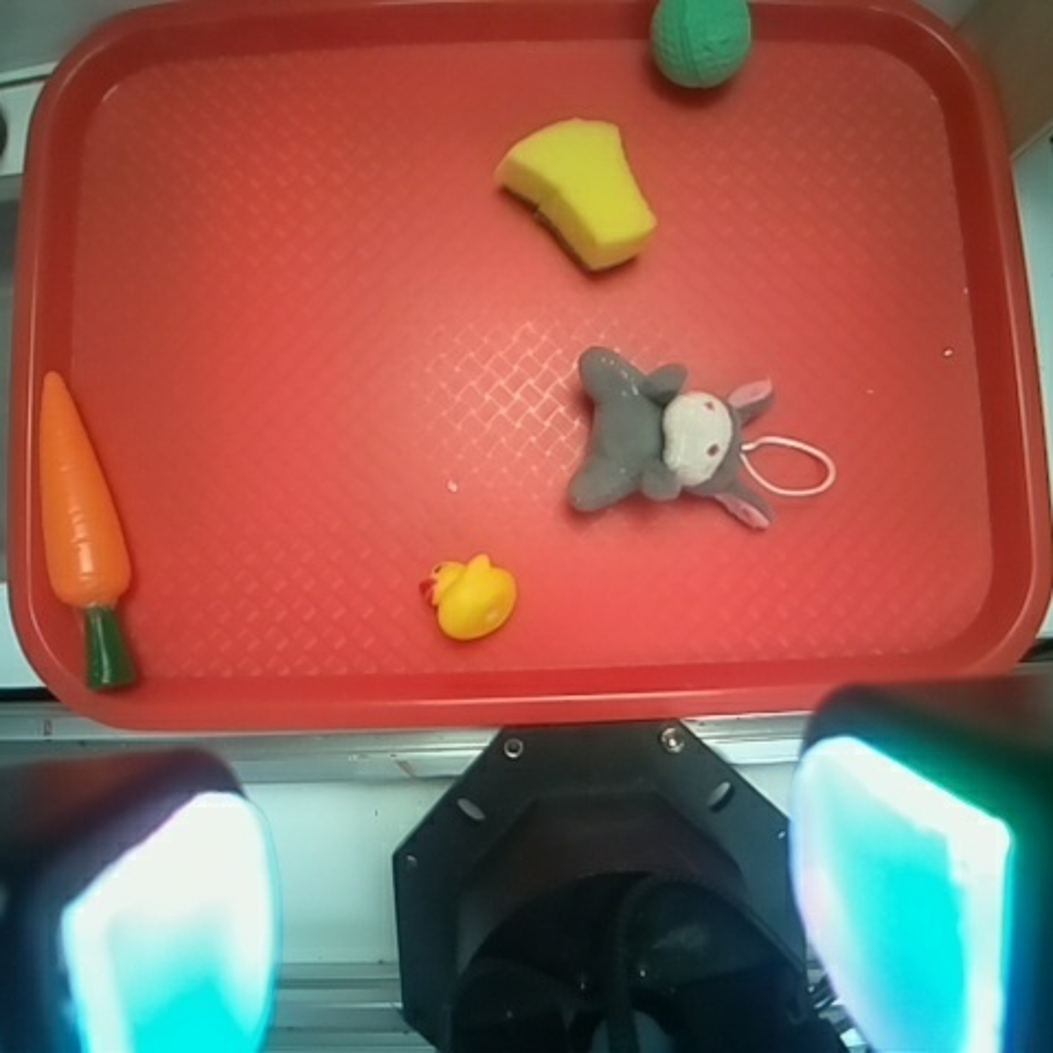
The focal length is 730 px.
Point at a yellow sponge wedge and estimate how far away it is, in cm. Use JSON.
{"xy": [580, 196], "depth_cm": 26.9}
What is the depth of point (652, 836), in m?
0.223
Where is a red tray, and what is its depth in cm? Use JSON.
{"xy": [270, 330], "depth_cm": 29.2}
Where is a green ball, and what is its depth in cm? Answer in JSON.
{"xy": [700, 36], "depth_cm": 27.4}
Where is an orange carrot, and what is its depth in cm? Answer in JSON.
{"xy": [84, 521], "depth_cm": 26.8}
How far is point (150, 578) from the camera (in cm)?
28.5
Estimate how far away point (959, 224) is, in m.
0.300
